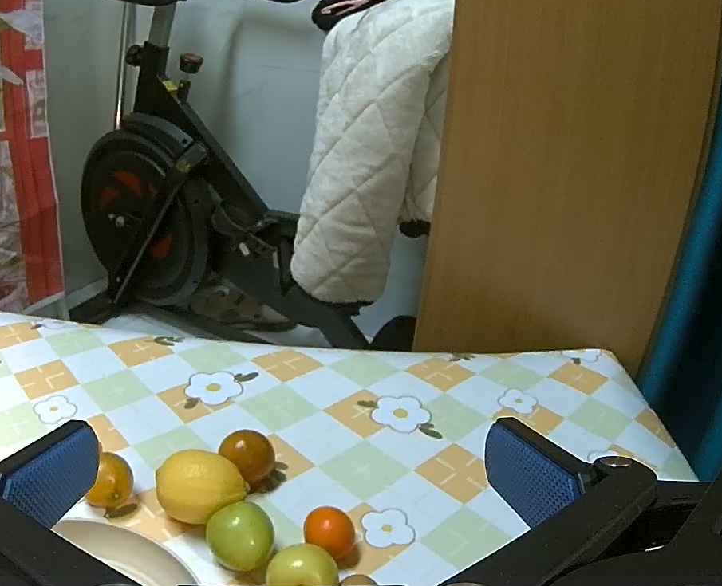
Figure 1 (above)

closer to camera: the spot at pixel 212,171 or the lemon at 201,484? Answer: The lemon at 201,484
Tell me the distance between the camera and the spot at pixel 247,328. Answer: 1551mm
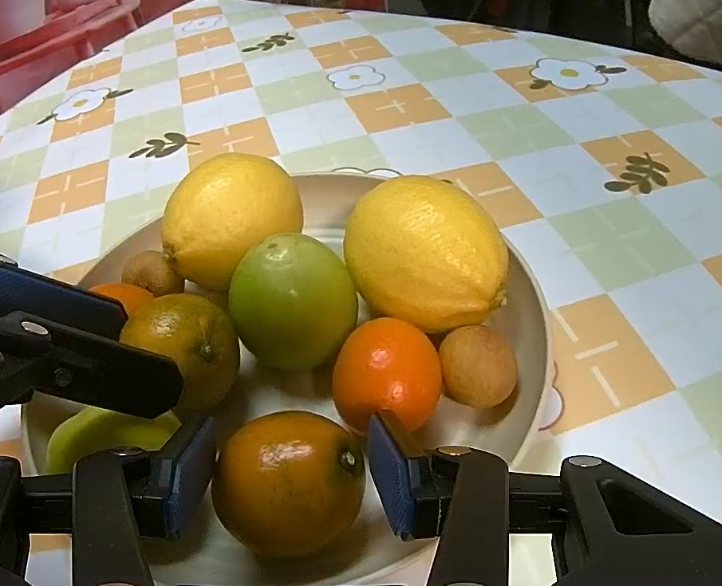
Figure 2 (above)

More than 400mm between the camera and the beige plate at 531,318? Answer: No
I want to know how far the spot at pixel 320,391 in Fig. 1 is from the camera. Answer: 572mm
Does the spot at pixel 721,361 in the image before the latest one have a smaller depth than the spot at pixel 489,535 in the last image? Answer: No
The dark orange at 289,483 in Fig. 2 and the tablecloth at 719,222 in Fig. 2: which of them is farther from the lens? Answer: The tablecloth
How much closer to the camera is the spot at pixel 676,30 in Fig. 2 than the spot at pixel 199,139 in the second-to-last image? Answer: 605mm
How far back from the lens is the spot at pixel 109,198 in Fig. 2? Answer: 340mm
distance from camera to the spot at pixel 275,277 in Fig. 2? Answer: 200mm
